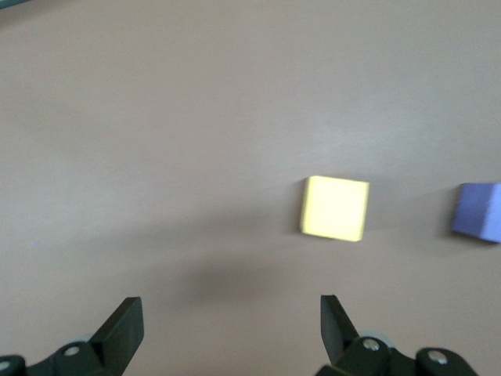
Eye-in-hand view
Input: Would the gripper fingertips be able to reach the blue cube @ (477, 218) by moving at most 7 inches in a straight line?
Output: No
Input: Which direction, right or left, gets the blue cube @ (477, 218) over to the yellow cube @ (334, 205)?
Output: left
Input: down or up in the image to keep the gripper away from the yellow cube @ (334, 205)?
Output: down
